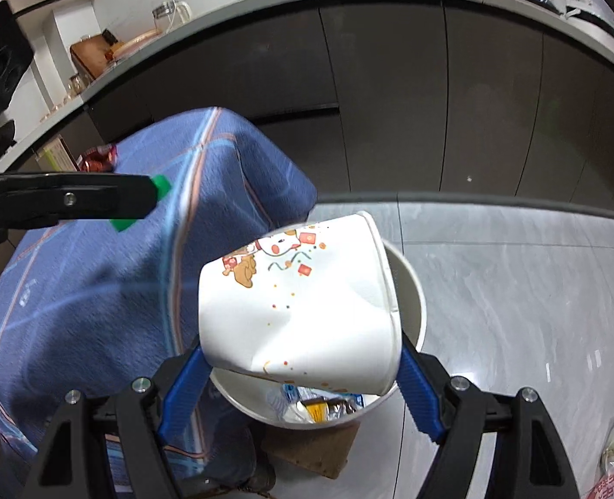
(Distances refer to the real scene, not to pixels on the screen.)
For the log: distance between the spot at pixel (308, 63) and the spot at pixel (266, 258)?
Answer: 727 millimetres.
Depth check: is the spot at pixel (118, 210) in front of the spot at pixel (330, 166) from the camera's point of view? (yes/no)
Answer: Yes.
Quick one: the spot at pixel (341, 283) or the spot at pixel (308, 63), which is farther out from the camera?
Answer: The spot at pixel (308, 63).
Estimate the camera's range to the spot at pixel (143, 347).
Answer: 146 millimetres.
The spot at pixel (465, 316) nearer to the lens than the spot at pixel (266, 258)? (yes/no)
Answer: No.
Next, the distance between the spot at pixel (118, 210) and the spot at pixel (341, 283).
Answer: 96 millimetres.
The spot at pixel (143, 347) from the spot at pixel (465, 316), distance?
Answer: 731 millimetres.
